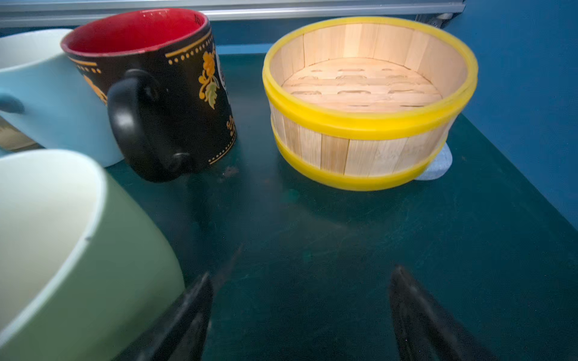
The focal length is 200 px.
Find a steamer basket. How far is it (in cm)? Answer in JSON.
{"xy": [370, 83], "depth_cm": 21.1}
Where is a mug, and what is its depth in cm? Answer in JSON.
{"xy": [145, 58], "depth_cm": 13.6}
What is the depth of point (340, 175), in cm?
16.0
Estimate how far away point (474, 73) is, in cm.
14.3
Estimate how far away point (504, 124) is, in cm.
24.7
